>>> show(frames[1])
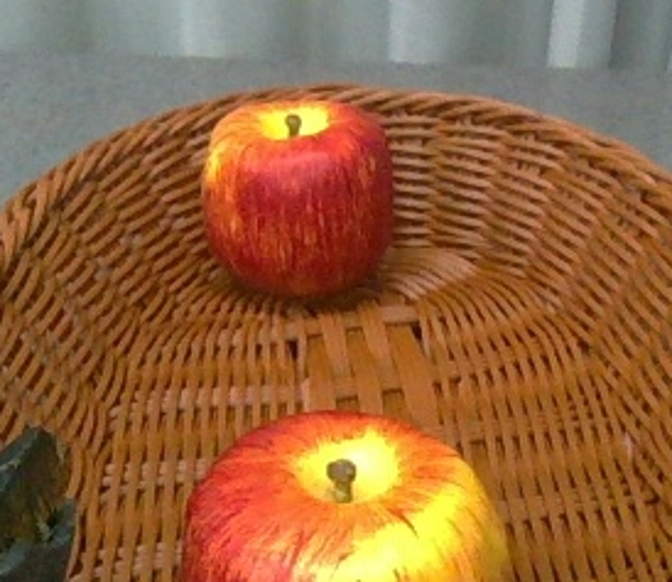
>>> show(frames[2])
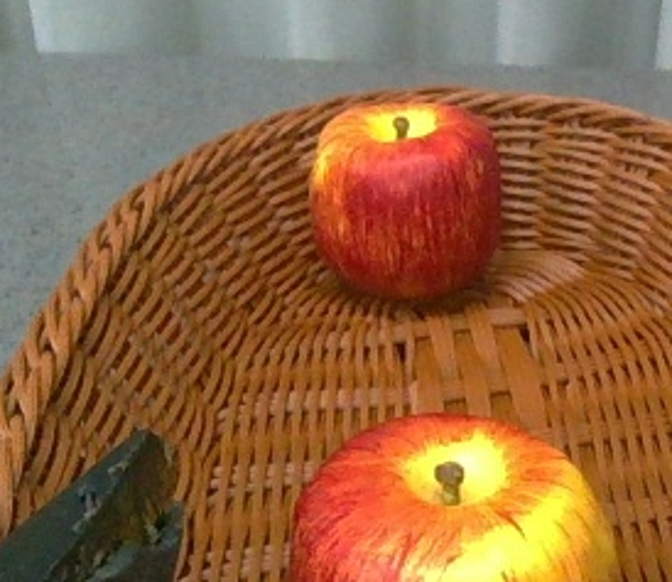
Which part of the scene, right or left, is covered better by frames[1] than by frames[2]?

right

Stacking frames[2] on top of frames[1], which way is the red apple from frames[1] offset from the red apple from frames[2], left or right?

left

